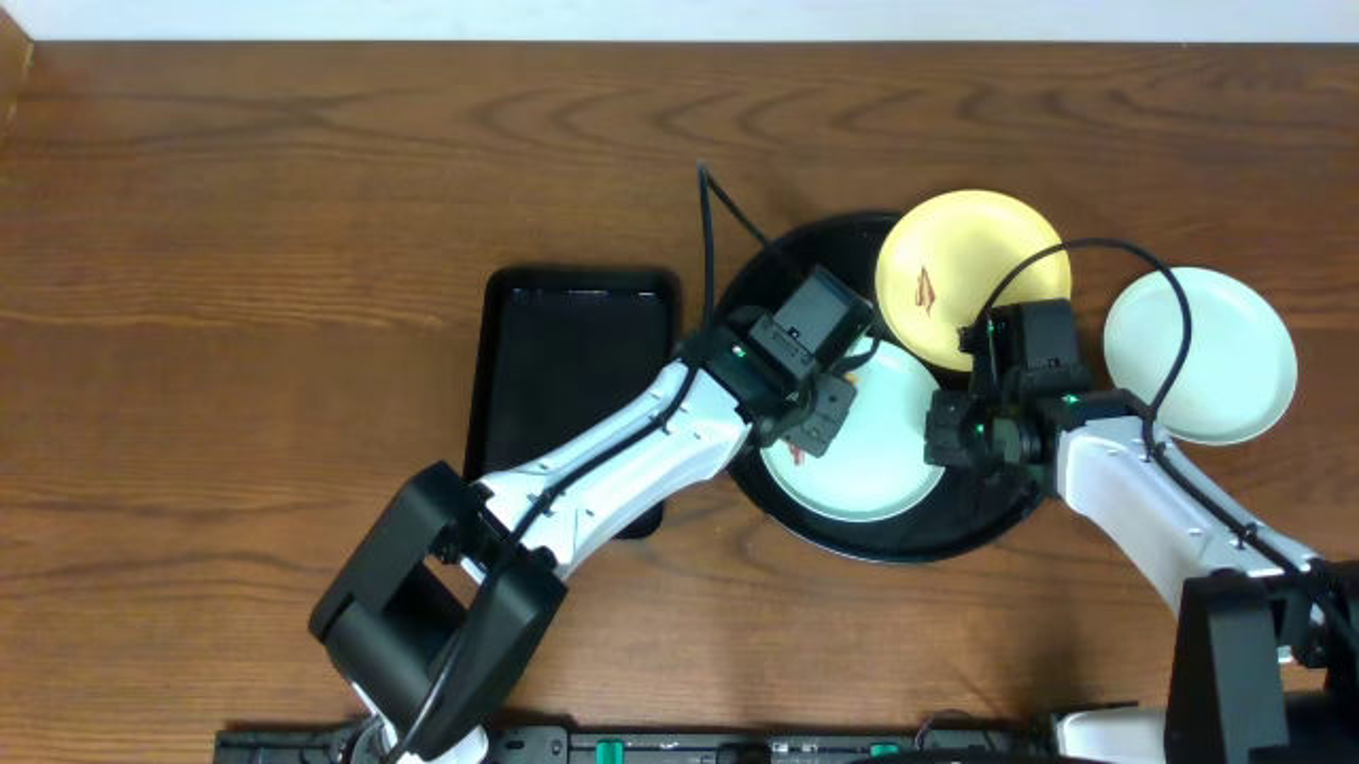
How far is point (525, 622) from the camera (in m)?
0.43
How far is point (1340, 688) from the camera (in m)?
0.47
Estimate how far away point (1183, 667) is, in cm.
46.7
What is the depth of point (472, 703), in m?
0.46
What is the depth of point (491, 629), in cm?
44.1
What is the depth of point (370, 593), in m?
0.47
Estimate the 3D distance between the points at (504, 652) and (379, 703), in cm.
8.2
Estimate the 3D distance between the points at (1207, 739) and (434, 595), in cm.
37.8
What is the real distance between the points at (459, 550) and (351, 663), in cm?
7.4
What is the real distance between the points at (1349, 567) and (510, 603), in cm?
39.0
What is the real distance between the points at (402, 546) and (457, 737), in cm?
10.9
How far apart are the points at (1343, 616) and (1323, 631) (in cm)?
1.2
